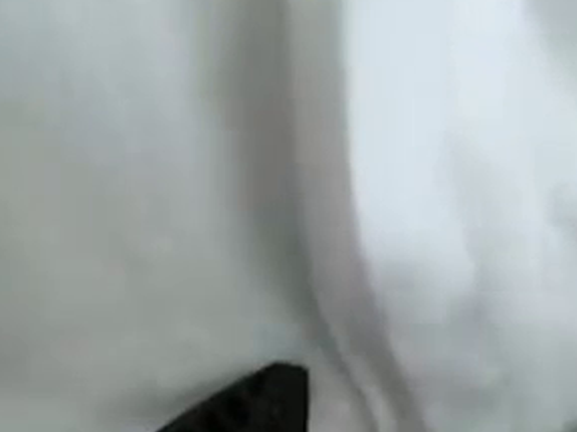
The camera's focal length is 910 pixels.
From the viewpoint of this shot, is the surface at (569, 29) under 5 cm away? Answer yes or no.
No.

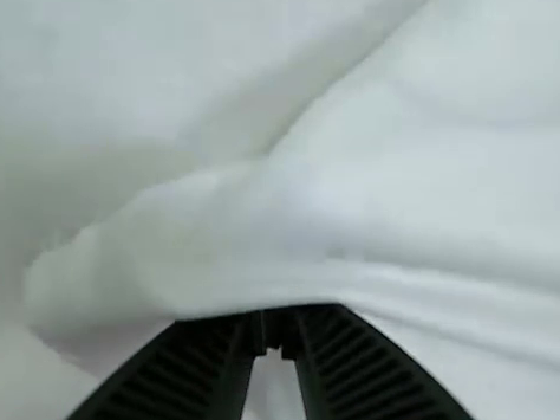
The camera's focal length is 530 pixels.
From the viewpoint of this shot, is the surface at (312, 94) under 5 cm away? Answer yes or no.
No.

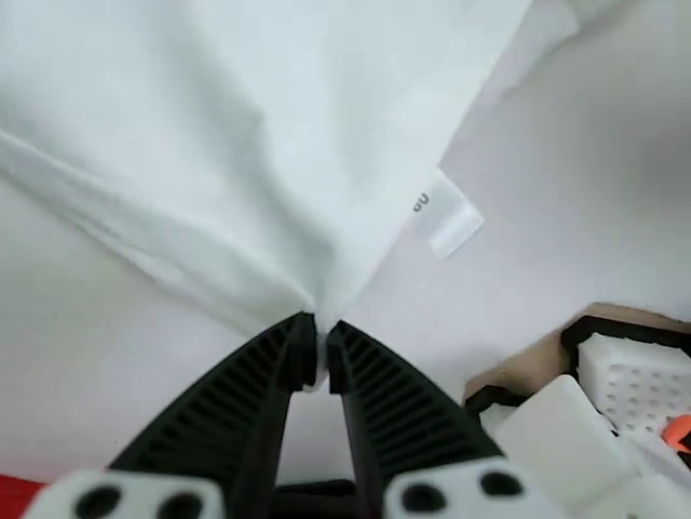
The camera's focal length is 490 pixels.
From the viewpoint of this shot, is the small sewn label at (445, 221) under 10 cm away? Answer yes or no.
No.

